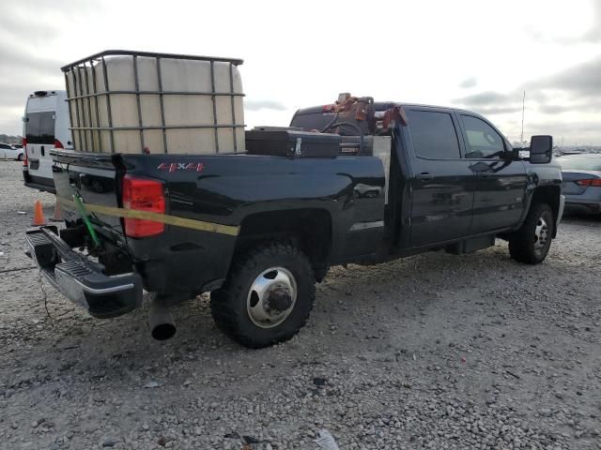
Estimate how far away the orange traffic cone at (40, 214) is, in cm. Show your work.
Edge pixels: (39, 200), (39, 226)
Real size: about 25.9 cm
Size in pixels = 226 - 200 = 26 px
Focal length: about 470 px
Depth = focal length * real size / size in pixels = 470 * 25.9 / 26 = 468.2 cm
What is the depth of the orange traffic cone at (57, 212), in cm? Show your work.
Edge pixels: (59, 202), (52, 221)
Real size: about 19.4 cm
Size in pixels = sqrt((59 - 52)^2 + (221 - 202)^2) = 20 px
Depth = focal length * real size / size in pixels = 470 * 19.4 / 20 = 455.9 cm
